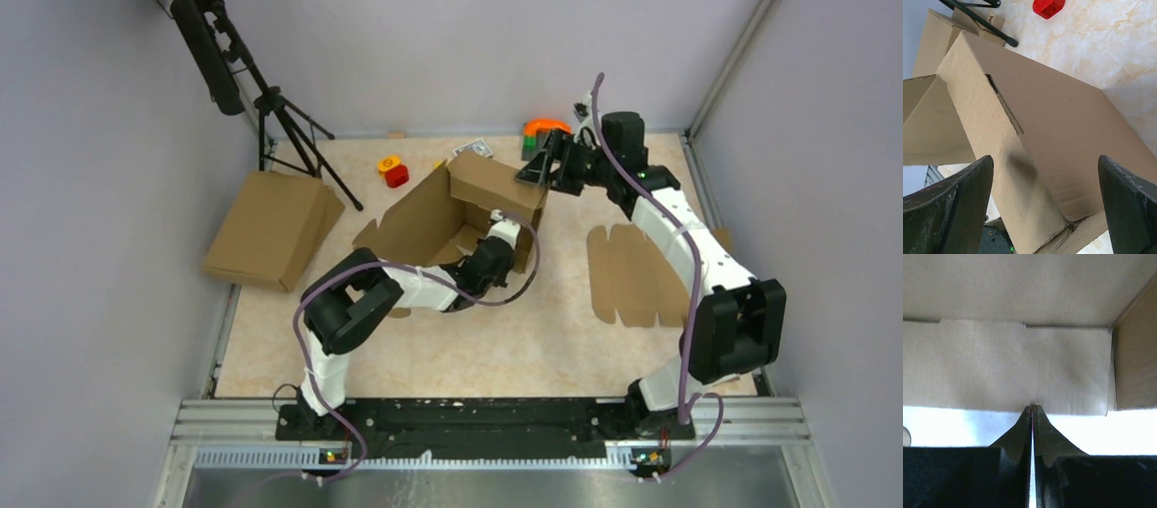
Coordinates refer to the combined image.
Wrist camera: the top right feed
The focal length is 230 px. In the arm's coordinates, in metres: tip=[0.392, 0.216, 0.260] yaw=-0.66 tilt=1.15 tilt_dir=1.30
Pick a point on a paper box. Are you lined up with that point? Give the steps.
Paper box: pixel (1060, 122)
Where the gripper would land, going straight down: (1085, 160)
Error right in the image ≈ -0.022 m
Error up in the image ≈ 0.033 m
Image right, in the arm's axes = (cos(yaw), sin(yaw)) = (cos(-0.66), sin(-0.66)) = (0.790, -0.613)
Image up, in the arm's axes = (-sin(yaw), cos(yaw)) = (0.613, 0.790)
Move = error right · image right + error up · image up = -0.022 · (0.790, -0.613) + 0.033 · (0.613, 0.790) = (0.003, 0.040) m
Target = tip + move = (0.392, 0.216) + (0.003, 0.040) = (0.395, 0.256) m
Length of the move = √(0.003² + 0.040²) = 0.040 m
Lined up (within 0.02 m)? 0.040 ≥ 0.02, so no
